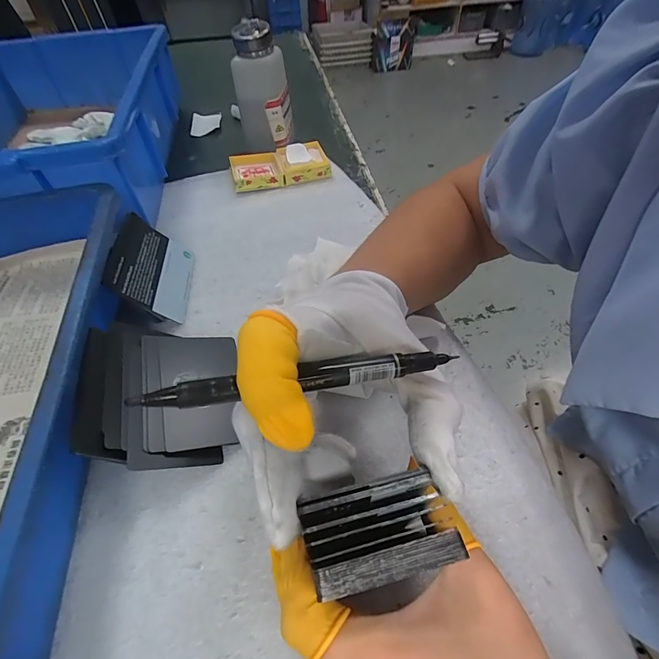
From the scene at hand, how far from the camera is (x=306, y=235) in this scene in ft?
1.190

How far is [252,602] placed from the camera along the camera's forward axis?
189 millimetres

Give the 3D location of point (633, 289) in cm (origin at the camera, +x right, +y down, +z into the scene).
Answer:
(17.2, -2.3, 21.3)

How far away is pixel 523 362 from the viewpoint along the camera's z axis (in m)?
1.136

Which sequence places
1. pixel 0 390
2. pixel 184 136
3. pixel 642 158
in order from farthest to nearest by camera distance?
pixel 184 136, pixel 0 390, pixel 642 158

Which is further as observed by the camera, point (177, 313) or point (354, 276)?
point (177, 313)

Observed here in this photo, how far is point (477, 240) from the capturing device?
11.98 inches

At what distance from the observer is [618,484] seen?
24.4 cm

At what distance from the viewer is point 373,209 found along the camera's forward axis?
0.384 meters

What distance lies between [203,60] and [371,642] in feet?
2.938

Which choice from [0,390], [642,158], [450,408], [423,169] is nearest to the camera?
[450,408]

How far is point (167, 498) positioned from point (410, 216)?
0.249 m

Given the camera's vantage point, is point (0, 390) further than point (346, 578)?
Yes

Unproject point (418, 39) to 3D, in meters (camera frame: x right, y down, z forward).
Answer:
(0.531, -1.721, 2.232)

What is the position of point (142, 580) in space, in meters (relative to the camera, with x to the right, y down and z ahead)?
(-0.098, 0.132, 0.197)

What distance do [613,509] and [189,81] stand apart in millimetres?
934

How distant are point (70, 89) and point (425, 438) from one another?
0.658 metres

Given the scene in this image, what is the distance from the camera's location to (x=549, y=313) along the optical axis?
3.960 ft

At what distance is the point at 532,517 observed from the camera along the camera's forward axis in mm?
209

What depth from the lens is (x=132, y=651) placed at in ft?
0.588

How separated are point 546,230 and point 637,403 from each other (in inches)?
5.01

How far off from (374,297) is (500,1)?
9.304ft

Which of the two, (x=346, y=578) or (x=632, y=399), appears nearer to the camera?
(x=346, y=578)
